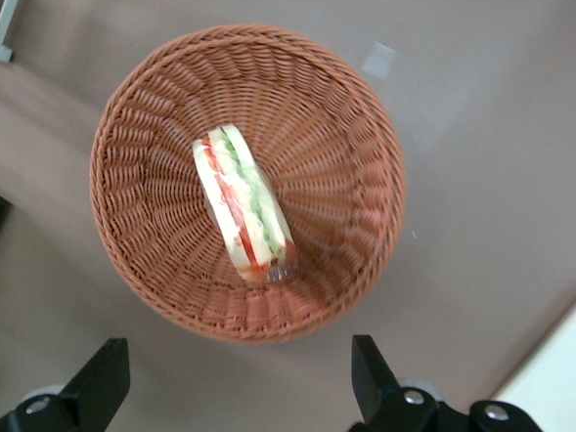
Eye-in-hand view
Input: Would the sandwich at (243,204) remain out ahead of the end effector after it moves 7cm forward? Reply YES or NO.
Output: YES
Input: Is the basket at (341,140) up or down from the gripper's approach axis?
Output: up
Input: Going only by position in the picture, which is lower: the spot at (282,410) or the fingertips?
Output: the spot at (282,410)
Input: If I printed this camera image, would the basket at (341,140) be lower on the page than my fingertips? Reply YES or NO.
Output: NO
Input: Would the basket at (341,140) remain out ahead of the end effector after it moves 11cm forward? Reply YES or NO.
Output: YES
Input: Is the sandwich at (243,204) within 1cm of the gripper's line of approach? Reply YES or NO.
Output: NO
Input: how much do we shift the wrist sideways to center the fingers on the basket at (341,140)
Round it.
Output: right: 0.09m
